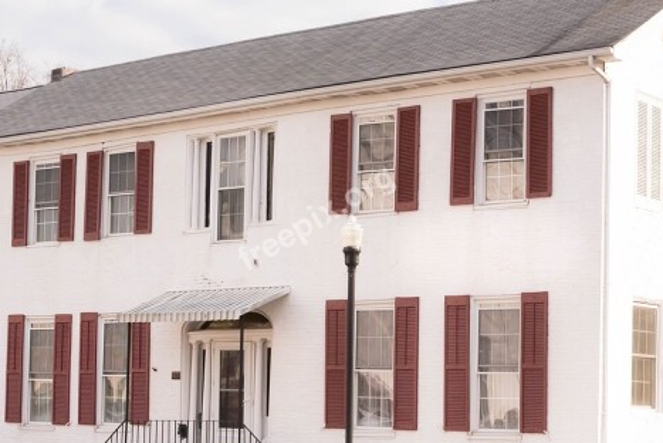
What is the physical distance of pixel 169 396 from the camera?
82.2 ft

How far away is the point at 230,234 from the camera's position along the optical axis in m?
24.9

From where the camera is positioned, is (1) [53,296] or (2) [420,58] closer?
(2) [420,58]

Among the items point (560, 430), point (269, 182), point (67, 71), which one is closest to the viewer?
point (560, 430)

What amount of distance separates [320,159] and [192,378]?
4381 mm

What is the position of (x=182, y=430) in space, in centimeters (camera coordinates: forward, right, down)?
(2452, -245, 344)

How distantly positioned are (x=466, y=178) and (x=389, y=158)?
1560mm

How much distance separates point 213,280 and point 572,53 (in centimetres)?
746

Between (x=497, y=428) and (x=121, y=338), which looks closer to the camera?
(x=497, y=428)

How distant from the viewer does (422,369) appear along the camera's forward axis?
22.1 m

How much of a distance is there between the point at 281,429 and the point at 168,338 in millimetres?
2918

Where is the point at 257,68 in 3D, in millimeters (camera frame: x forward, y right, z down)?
(26235, -1287, -2661)

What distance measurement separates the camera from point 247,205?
24.6m

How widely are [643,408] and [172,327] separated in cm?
816

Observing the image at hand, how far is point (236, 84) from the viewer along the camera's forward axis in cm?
2567

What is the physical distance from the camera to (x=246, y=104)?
24.3 metres

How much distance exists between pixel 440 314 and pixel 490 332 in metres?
0.81

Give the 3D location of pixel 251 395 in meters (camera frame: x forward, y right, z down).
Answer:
(24.38, -1.30, 2.84)

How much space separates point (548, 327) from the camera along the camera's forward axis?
2097 centimetres

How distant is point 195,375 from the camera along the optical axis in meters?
25.0

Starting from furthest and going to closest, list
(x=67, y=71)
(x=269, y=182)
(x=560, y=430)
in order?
1. (x=67, y=71)
2. (x=269, y=182)
3. (x=560, y=430)

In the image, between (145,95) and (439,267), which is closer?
(439,267)

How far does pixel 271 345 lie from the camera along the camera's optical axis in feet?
78.9
